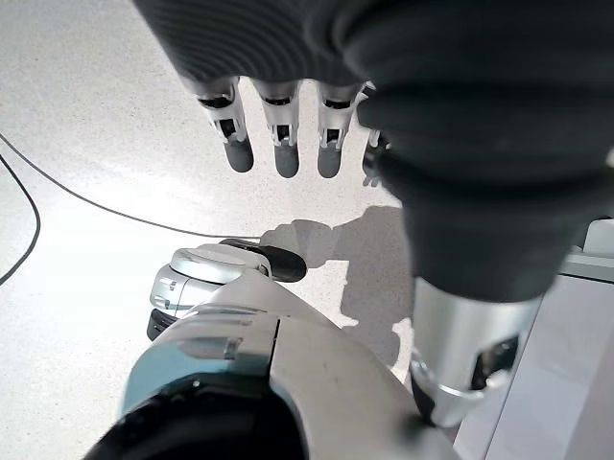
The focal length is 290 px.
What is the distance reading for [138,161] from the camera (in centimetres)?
59.1

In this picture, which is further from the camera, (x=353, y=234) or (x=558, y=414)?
(x=353, y=234)

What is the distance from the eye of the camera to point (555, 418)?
460 millimetres

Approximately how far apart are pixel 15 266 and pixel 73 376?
24.6cm

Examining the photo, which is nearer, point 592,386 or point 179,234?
point 592,386

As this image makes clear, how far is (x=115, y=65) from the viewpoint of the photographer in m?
0.570

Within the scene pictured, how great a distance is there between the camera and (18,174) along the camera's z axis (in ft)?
1.852

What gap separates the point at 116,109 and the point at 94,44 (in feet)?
0.404

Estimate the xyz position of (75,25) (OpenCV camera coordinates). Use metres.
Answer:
(-0.425, -0.432, 0.555)

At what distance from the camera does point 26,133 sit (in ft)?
1.834

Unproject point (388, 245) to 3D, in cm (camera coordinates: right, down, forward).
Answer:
(20.5, -2.1, 69.3)

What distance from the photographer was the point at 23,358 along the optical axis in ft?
1.978

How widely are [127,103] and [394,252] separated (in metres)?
0.643

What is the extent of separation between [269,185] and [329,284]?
0.875ft

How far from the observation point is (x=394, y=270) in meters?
0.700

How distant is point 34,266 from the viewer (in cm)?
58.2

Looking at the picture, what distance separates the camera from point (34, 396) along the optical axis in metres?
0.613

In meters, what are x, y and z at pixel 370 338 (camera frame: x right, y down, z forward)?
(0.168, 0.204, 0.711)

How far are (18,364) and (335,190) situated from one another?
0.756 metres

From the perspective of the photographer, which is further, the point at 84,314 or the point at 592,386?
the point at 84,314

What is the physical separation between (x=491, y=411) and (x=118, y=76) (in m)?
0.966
